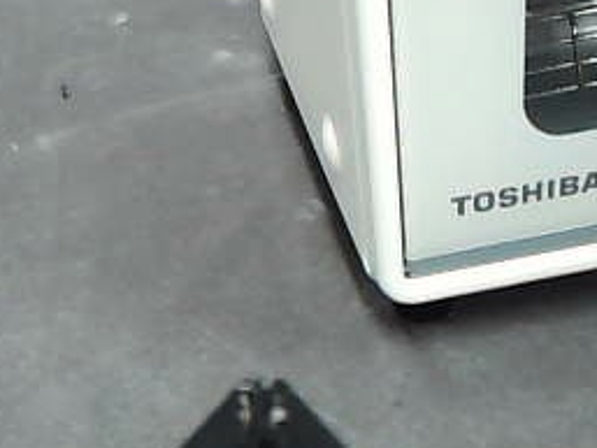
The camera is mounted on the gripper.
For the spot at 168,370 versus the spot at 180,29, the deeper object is the spot at 180,29.
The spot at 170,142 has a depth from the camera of 42.7 centimetres.
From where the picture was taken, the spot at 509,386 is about 29.5 centimetres away.
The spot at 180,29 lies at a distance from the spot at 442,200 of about 27.9 centimetres.
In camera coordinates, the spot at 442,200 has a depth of 27.6 centimetres.
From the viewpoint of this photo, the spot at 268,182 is 39.3 centimetres away.
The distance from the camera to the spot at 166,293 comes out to 34.4 centimetres.
